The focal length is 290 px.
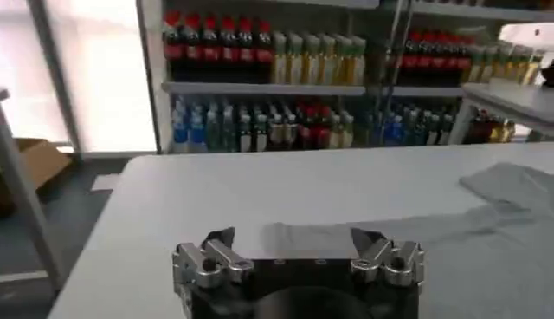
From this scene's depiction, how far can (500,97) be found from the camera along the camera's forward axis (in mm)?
1068

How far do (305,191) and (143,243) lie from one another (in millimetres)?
223

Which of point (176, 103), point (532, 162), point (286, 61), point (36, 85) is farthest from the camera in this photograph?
point (36, 85)

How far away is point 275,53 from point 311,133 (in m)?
0.394

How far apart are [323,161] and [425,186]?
0.168 metres

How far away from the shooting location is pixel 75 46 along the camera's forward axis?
1.543 meters

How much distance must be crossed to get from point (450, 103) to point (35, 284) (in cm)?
210.3

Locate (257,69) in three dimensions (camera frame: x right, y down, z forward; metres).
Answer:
(-0.088, -0.400, 1.224)

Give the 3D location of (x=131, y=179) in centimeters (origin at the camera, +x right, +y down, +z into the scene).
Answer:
(-21.6, 2.3, 41.9)

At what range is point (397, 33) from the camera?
1115mm

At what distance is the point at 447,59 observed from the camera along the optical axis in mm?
1341

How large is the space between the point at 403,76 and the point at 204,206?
1302 millimetres

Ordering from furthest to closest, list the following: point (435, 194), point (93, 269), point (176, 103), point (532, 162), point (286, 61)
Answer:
1. point (176, 103)
2. point (286, 61)
3. point (532, 162)
4. point (435, 194)
5. point (93, 269)

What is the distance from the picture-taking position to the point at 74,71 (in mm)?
1596

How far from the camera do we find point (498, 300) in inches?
10.87

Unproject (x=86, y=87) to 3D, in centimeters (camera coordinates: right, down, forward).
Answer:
(-110.8, -44.1, 164.4)

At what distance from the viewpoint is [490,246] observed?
34.2cm

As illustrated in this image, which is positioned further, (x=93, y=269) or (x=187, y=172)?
(x=187, y=172)

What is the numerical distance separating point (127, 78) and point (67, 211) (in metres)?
0.798

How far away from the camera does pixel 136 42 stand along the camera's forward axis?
1583mm

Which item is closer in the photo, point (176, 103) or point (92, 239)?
point (92, 239)

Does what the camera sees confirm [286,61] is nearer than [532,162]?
No

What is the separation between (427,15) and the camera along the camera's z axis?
4.949ft
